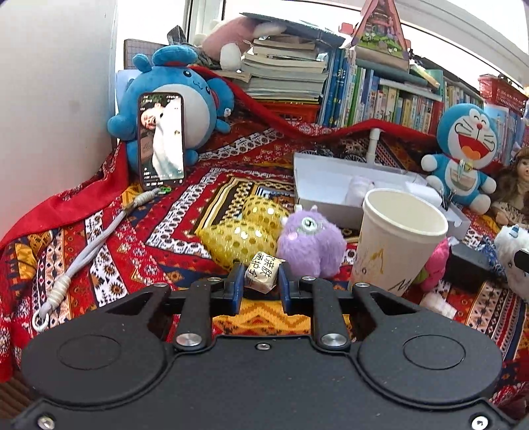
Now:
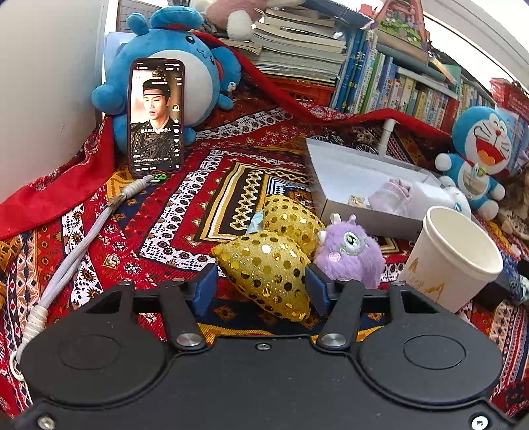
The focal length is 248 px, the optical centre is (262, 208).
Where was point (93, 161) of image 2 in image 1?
[110, 178]
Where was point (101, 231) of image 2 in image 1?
[117, 229]
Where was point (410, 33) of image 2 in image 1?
[390, 44]
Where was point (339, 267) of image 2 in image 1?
[294, 242]
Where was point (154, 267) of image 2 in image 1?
[156, 251]
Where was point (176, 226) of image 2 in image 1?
[176, 224]
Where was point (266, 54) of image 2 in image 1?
[255, 81]
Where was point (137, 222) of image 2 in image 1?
[146, 222]
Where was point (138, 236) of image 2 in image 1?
[146, 231]
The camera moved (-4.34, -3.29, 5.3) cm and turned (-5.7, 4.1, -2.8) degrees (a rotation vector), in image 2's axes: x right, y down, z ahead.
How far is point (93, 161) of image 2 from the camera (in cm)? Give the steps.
Match in image 1: (110, 178)
Lens distortion: too large to triangulate
Depth ≈ 27.9 cm
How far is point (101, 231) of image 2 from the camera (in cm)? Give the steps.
Match in image 1: (117, 229)
Lens distortion: too large to triangulate
Depth ≈ 20.8 cm
